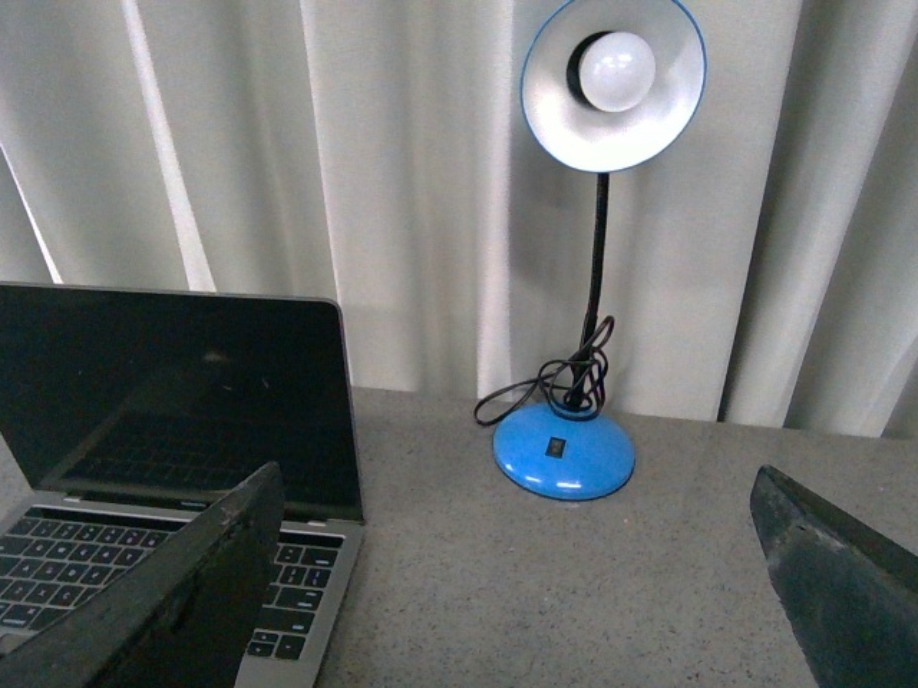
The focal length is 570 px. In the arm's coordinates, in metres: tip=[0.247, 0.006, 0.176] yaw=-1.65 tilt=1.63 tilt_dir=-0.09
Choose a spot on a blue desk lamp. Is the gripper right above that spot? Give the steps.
Blue desk lamp: at (613, 68)
Where the gripper would land: below the picture
Gap right in the picture ≈ 0.092 m
Gap up in the picture ≈ 0.326 m
Picture right, in the arm's axes = (cos(yaw), sin(yaw)) = (cos(-1.65), sin(-1.65)) = (-0.079, -0.997)
Picture up, in the arm's axes = (-sin(yaw), cos(yaw)) = (0.997, -0.079)
Move = gap right × picture right + gap up × picture up = 0.092 × (-0.079, -0.997) + 0.326 × (0.997, -0.079) = (0.318, -0.117) m
New position = tip + move = (0.247, 0.006) + (0.318, -0.117) = (0.565, -0.111) m
Distance to move = √(0.318² + (-0.117)²) = 0.339 m
Lined up (within 0.02 m)? 0.339 ≥ 0.02, so no
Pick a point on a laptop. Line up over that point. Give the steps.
Laptop: at (148, 436)
Where the gripper would land: below the picture
Gap right in the picture ≈ -0.258 m
Gap up in the picture ≈ 0.294 m
Picture right, in the arm's axes = (cos(yaw), sin(yaw)) = (cos(-1.65), sin(-1.65)) = (-0.079, -0.997)
Picture up, in the arm's axes = (-sin(yaw), cos(yaw)) = (0.997, -0.079)
Move = gap right × picture right + gap up × picture up = -0.258 × (-0.079, -0.997) + 0.294 × (0.997, -0.079) = (0.314, 0.234) m
New position = tip + move = (0.247, 0.006) + (0.314, 0.234) = (0.561, 0.240) m
Distance to move = √(0.314² + 0.234²) = 0.392 m
Lined up already (within 0.02 m)? 0.392 ≥ 0.02, so no
